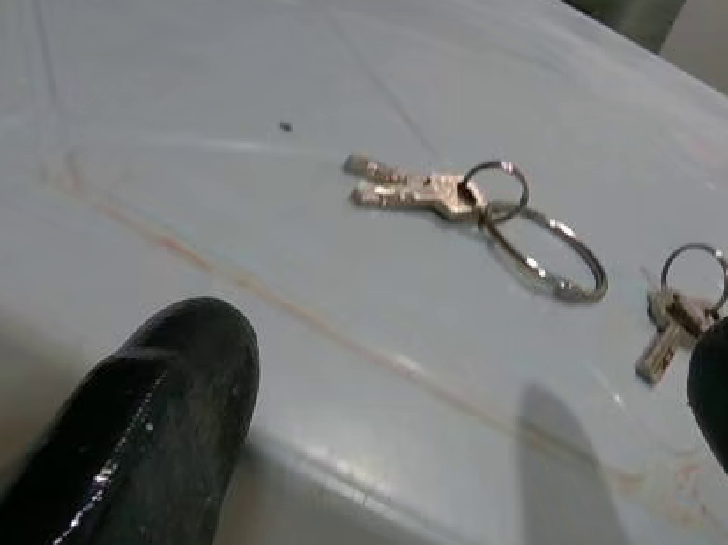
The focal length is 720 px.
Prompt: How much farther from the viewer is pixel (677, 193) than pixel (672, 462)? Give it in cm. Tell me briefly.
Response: Close to 17.9 centimetres.

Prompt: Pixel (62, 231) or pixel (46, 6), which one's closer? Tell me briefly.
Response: Should be pixel (62, 231).

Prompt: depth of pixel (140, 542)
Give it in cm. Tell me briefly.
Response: Roughly 6.8 centimetres from the viewpoint.

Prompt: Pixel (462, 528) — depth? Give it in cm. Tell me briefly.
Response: Close to 11.2 centimetres.

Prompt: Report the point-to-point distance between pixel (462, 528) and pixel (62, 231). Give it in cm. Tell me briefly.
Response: Somewhere around 8.2 centimetres.

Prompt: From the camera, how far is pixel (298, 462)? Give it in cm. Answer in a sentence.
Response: It's about 11.2 centimetres away.

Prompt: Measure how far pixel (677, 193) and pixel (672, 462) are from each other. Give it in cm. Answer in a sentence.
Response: My estimate is 21.2 centimetres.

